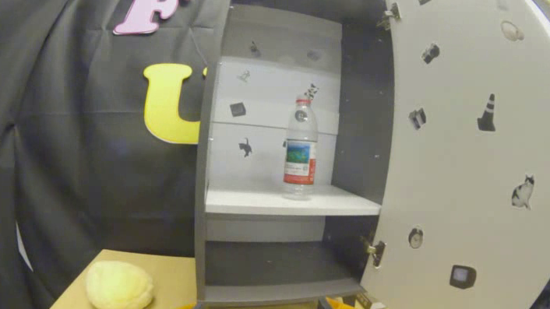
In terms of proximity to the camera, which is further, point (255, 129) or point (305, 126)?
point (255, 129)

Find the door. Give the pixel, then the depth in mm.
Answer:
(466, 156), 293 mm

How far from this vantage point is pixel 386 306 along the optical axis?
0.368 metres

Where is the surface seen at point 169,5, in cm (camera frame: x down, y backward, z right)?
(-74.9, -81.6, -42.9)

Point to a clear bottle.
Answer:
[300,147]

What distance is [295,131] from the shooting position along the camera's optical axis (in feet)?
1.641

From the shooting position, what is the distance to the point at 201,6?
2.827 ft

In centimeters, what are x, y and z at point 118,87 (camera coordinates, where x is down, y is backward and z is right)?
(-28.7, -72.5, -54.2)

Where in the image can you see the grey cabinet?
(213, 133)

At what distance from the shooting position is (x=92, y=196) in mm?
688

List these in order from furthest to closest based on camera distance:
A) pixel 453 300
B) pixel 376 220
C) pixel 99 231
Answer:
1. pixel 99 231
2. pixel 376 220
3. pixel 453 300

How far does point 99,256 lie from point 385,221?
901mm

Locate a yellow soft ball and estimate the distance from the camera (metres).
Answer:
(119,287), 0.395 metres

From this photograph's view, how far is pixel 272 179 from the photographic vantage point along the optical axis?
28.63 inches

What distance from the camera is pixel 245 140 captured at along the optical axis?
27.75 inches

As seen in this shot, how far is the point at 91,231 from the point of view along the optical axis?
69.0 cm

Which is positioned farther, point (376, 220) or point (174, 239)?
point (174, 239)

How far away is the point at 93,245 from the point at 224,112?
0.738 m

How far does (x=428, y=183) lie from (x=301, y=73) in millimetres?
531

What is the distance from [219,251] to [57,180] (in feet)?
2.159

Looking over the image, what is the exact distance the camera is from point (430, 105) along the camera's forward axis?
1.233ft
